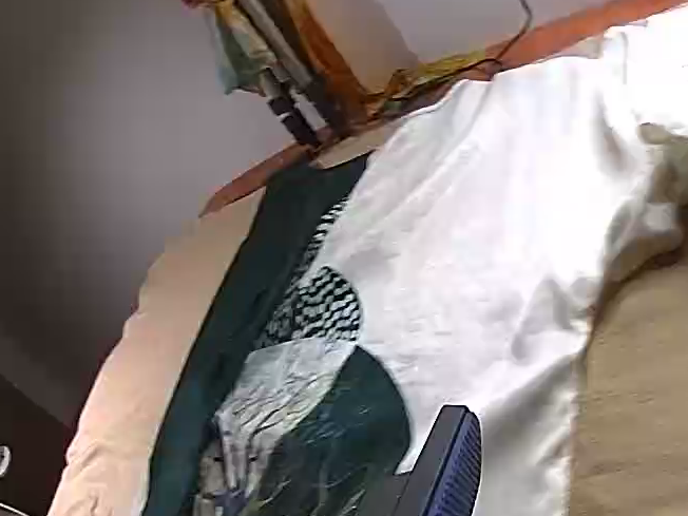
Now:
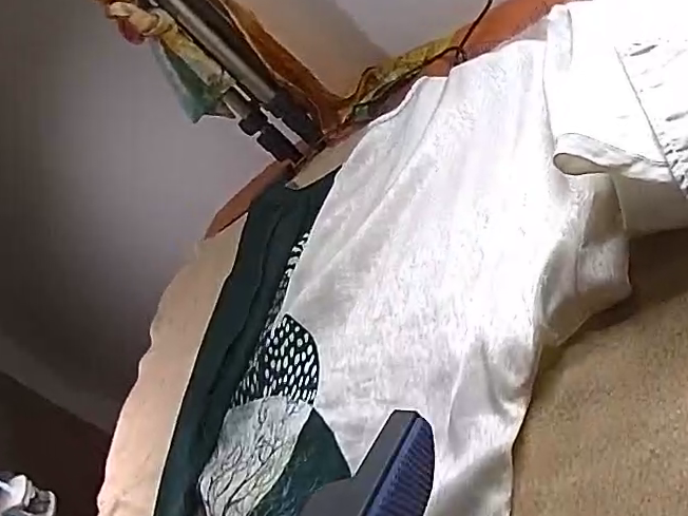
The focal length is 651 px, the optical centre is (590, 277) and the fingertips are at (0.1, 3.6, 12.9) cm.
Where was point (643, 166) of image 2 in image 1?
out of view
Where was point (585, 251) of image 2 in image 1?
[647, 208]
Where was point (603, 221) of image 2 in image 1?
[661, 187]
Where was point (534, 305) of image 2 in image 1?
[603, 246]
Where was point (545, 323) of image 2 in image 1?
[612, 260]
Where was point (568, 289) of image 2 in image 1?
[632, 235]
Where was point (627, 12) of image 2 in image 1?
[676, 37]
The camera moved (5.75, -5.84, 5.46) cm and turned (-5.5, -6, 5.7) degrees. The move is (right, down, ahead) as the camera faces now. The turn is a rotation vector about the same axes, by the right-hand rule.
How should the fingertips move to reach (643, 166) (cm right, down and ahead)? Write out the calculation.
Match in image 1: out of view, so can't triangulate
Estimated depth ≈ 23.0 cm
Right of the camera = (x − centre x) × depth ÷ focal length = (643 − 590) × 23.0 ÷ 651 = 1.9 cm
Down from the camera = (y − centre y) × depth ÷ focal length = (166 − 277) × 23.0 ÷ 651 = -3.9 cm
Offset = (right, down, depth) − fingertips = (1.9, -3.9, 23.0) − (0.1, 3.6, 12.9) = (1.8, -7.5, 10.1) cm
Between the fingers? no
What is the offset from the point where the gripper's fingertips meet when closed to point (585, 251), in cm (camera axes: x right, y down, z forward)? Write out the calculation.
Match in image 1: (647, 208)
Lens distortion: small
With the camera's turn undone = (647, 208) rotated by (5.5, 6, -5.7) degrees = (707, 134)
Shift in x = 707 − 585 = 122 px
Pixels from centre = 707 − 590 = 117 px
Depth = (focal length × move right − pixels from centre × move ahead) ÷ shift = (651 × 5.75 − 117 × 5.46) ÷ 122 = (3743.25 − 638.82) ÷ 122 = 3104.43 ÷ 122 = 25.4 cm
Right of the camera = (x − centre x) × depth ÷ focal length = (585 − 590) × 25.4 ÷ 651 = -0.2 cm
Down from the camera = (y − centre y) × depth ÷ focal length = (251 − 277) × 25.4 ÷ 651 = -1.0 cm
Offset = (right, down, depth) − fingertips = (-0.2, -1.0, 25.4) − (0.1, 3.6, 12.9) = (-0.3, -4.6, 12.5) cm
Between the fingers? no
